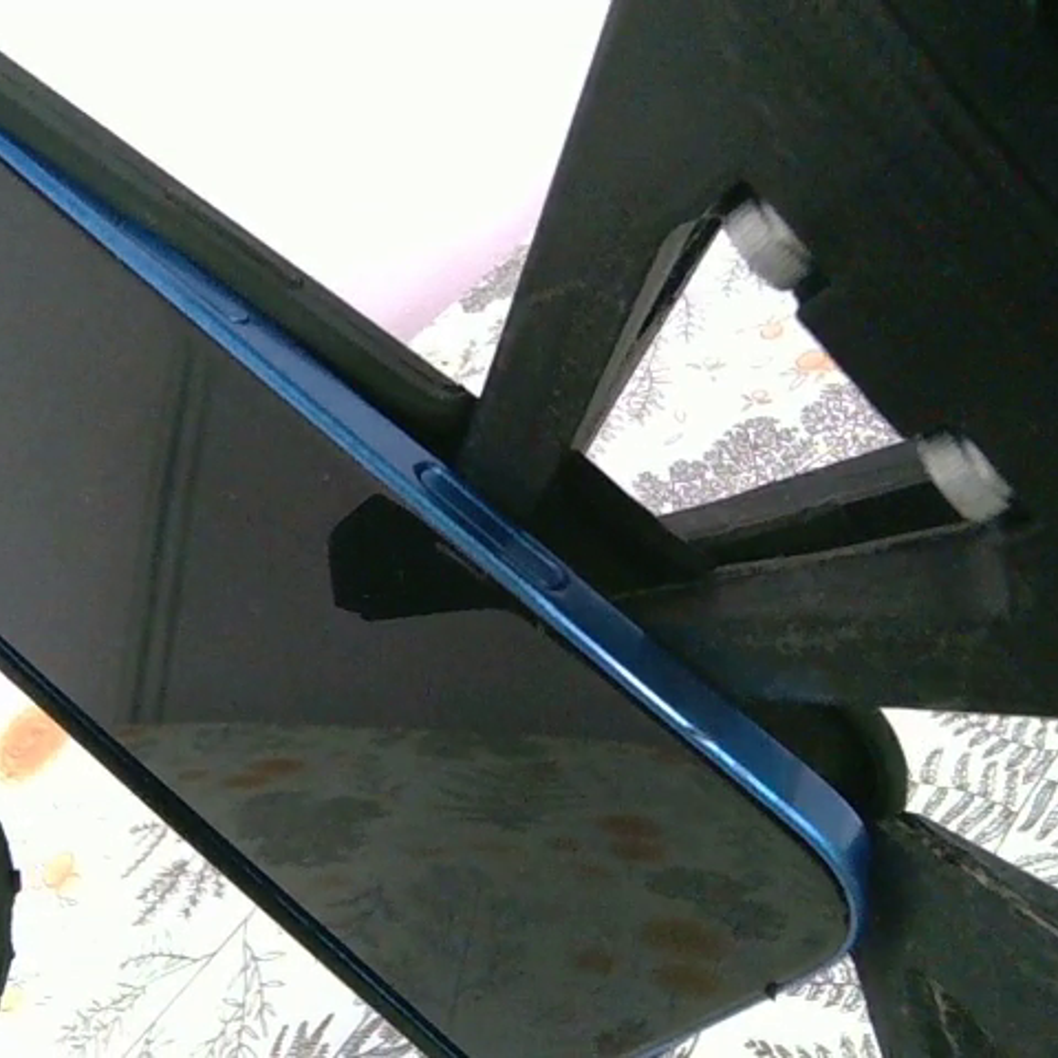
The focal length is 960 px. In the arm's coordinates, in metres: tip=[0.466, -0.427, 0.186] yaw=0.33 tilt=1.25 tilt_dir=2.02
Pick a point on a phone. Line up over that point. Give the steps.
Phone: at (492, 803)
Going straight down, the gripper lands at: (502, 961)
Offset right in the picture ≈ 0.005 m
Offset up in the picture ≈ 0.010 m
Picture right, in the arm's axes = (cos(yaw), sin(yaw)) = (cos(0.33), sin(0.33)) = (0.946, 0.324)
Picture up, in the arm's axes = (-sin(yaw), cos(yaw)) = (-0.324, 0.946)
Move = offset right × picture right + offset up × picture up = 0.005 × (0.946, 0.324) + 0.010 × (-0.324, 0.946) = (0.001, 0.011) m
Target = tip + move = (0.466, -0.427) + (0.001, 0.011) = (0.467, -0.416) m
Length of the move = √(0.001² + 0.011²) = 0.011 m
Lined up already (within 0.02 m)? 0.011 < 0.02, so yes
